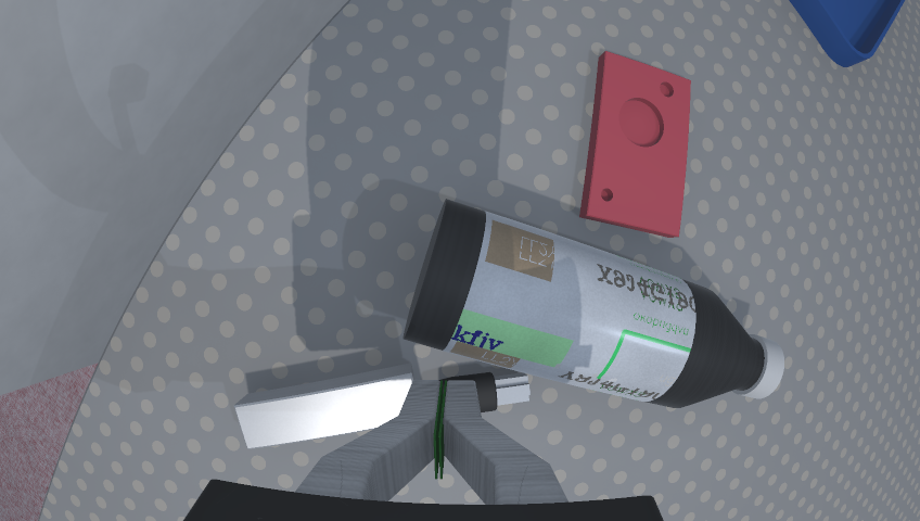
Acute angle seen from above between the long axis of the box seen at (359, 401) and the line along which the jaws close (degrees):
12°
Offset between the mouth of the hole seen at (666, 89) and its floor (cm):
0.4 cm
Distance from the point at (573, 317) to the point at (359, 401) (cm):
9.1 cm
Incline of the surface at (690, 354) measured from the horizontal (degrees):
4°
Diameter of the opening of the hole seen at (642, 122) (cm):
2.5 cm
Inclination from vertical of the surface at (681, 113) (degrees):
90°
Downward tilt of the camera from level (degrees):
84°
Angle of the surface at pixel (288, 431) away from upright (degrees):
90°
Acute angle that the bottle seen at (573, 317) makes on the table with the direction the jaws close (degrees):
17°
